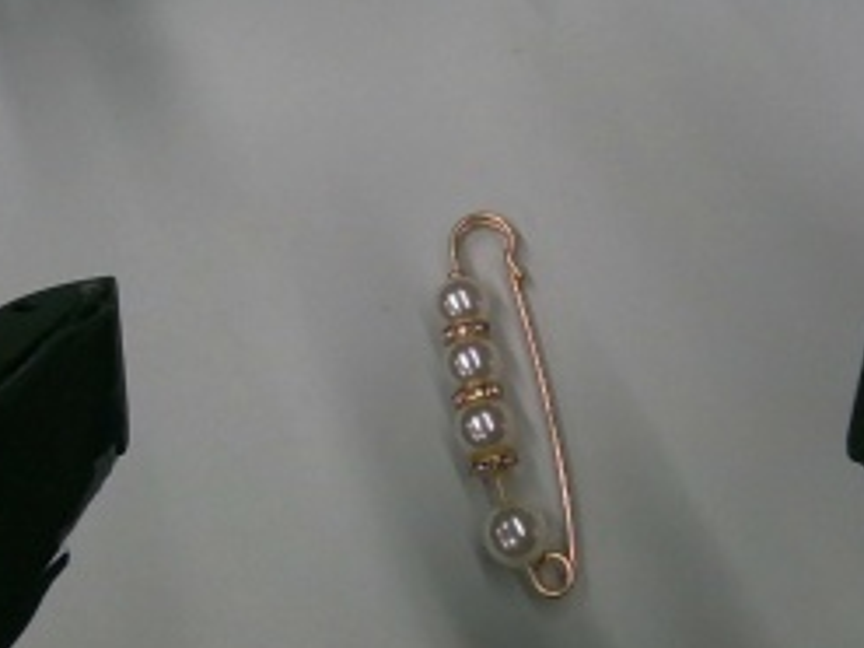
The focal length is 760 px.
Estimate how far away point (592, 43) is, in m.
0.178
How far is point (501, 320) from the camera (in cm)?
15.7
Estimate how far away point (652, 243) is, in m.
0.157
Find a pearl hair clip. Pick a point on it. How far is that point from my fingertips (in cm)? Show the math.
Where the fingertips would meet: at (468, 289), depth ≈ 11.2 cm
Pearl hair clip: at (515, 534), depth ≈ 13.6 cm
Forward = object depth − fingertip depth = 13.6 − 11.2 = 2.4 cm
Right of the fingertips ≈ 1.0 cm
Down from the fingertips ≈ 4.5 cm
Total distance = √(forward² + right² + down²) = √(2.4² + 1.0² + 4.5²) = 5.2 cm
